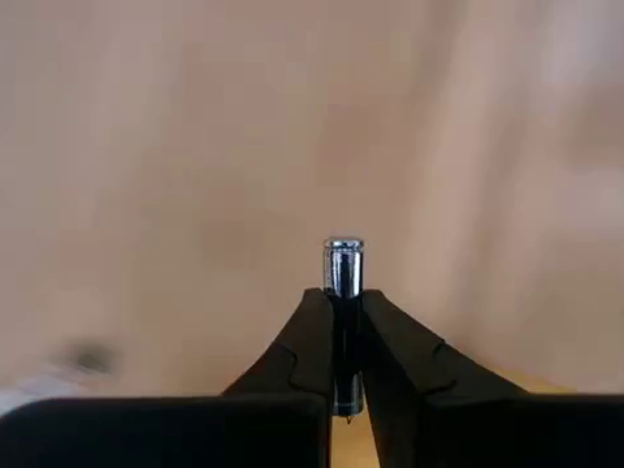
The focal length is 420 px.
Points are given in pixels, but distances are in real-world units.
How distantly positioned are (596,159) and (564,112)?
3.5 centimetres

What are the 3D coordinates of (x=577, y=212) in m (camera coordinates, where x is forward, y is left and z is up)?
(0.231, -0.146, 0.012)

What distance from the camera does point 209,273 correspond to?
0.566 ft

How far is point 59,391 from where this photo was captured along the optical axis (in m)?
0.160

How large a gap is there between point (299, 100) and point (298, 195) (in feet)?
0.129

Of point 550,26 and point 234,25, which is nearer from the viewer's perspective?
point 234,25

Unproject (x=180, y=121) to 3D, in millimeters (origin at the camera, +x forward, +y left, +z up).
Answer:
(161, 51, 43)

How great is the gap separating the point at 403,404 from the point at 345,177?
131mm

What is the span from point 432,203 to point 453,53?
2.72 inches

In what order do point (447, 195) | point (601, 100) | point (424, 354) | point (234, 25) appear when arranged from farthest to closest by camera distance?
point (601, 100)
point (447, 195)
point (234, 25)
point (424, 354)

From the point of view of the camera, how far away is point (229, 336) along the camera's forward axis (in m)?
0.179

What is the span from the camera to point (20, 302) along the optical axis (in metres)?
0.152

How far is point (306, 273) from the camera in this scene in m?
0.186

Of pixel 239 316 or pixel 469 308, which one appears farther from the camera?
pixel 469 308

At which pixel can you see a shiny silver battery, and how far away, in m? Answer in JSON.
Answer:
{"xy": [343, 265], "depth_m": 0.083}

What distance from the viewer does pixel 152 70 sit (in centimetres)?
15.6

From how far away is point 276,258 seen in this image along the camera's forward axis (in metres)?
0.180

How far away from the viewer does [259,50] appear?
16.7 centimetres
